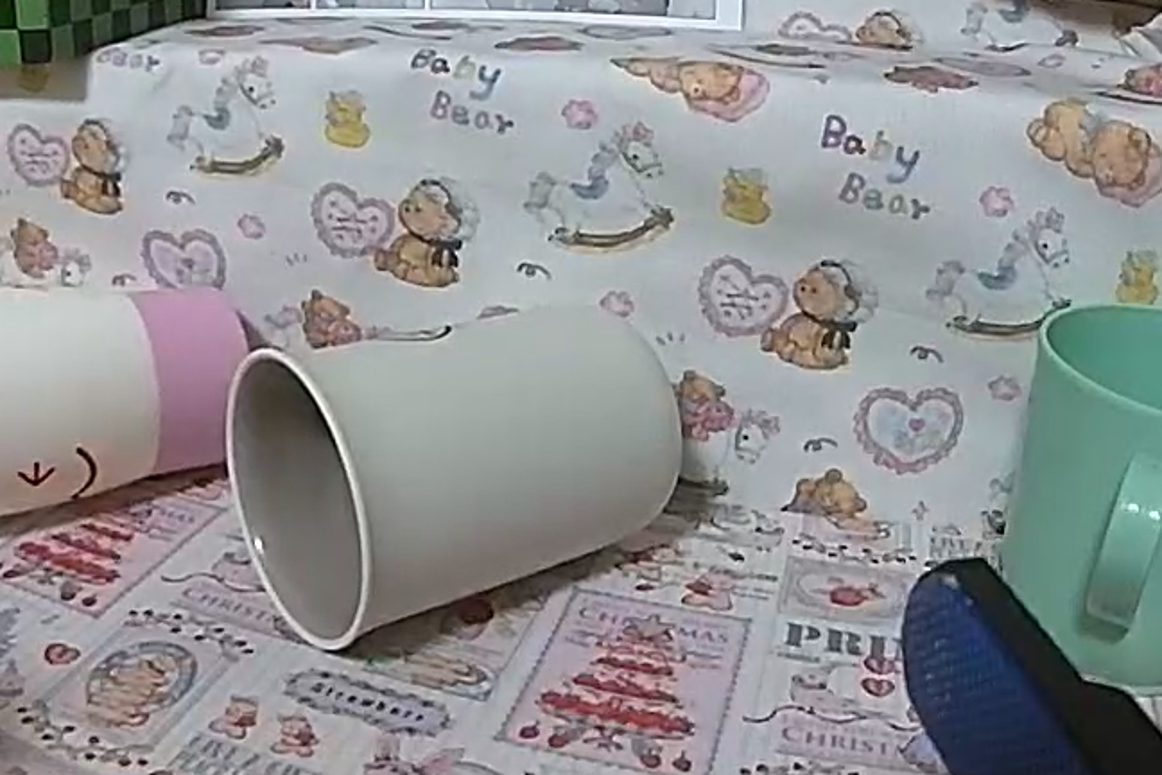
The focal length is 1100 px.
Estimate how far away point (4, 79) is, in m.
0.401
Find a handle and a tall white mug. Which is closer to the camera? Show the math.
Handle: at (1123, 560), depth: about 20.8 cm
Tall white mug: at (406, 479), depth: about 26.5 cm
Depths: 20.8 < 26.5
Closer to the camera: handle
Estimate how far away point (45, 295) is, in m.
0.344
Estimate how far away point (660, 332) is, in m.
0.355
